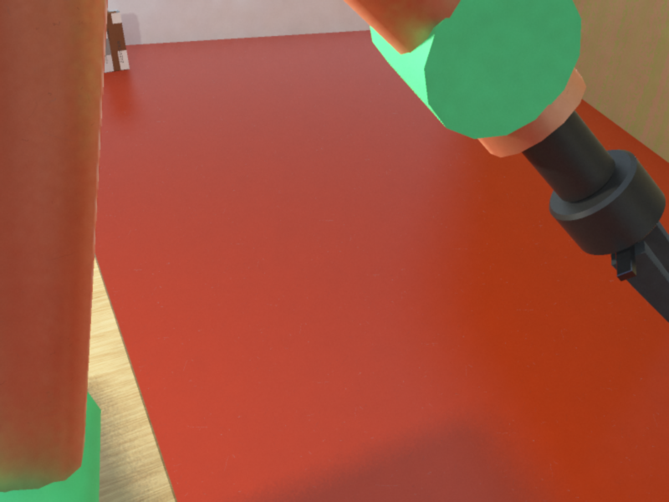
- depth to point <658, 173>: 2.53 meters
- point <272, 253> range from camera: 2.05 meters
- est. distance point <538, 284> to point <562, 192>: 1.62 meters
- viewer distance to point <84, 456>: 0.39 meters
